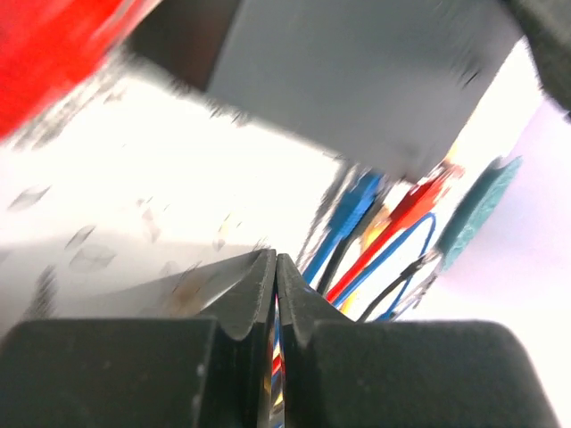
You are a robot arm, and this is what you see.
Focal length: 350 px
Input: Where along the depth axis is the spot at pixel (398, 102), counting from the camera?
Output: 107 mm.
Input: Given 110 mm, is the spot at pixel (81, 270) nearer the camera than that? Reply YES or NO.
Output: YES.
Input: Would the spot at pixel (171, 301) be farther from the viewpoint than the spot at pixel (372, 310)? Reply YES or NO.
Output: NO.
